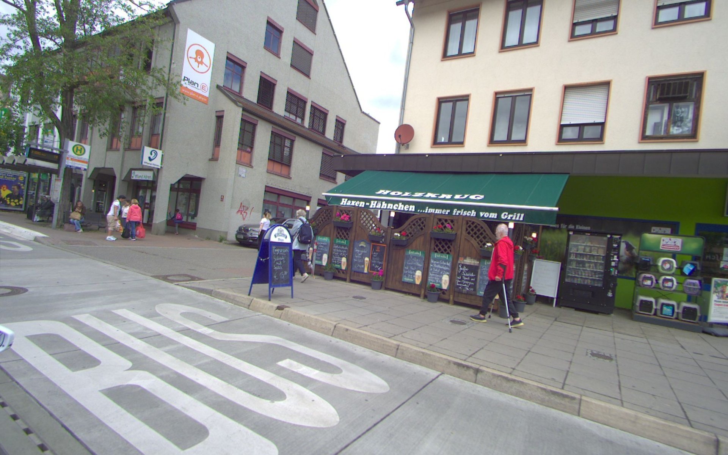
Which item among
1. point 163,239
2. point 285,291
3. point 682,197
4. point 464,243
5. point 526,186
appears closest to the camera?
point 285,291

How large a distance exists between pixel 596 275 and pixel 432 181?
4588 millimetres

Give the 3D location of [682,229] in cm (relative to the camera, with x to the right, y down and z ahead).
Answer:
(799, -21, 944)

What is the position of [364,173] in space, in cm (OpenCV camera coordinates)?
(-4, -194, 1173)

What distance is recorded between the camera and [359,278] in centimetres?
945

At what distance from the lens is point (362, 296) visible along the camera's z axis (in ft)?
25.4

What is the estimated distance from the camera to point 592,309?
9008 mm

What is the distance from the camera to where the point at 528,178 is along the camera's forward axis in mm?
9239

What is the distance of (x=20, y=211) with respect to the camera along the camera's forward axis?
800 inches

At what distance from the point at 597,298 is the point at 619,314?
3.21 feet

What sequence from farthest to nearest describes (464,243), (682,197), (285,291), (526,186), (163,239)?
(163,239) → (682,197) → (526,186) → (464,243) → (285,291)

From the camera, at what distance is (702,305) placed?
916 centimetres

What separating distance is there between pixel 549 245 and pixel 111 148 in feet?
74.1

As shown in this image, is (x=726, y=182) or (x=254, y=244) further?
(x=254, y=244)

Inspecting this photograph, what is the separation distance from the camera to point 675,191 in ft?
31.4

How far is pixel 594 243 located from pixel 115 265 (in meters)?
11.3

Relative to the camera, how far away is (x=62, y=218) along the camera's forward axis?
616 inches

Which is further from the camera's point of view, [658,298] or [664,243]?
[658,298]

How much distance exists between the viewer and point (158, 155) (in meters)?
17.4

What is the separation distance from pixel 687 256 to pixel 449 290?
6.34 m

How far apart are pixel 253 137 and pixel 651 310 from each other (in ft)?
60.4

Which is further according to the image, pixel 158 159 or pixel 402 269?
pixel 158 159

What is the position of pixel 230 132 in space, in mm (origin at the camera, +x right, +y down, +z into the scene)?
(-6782, -5056, 18741)
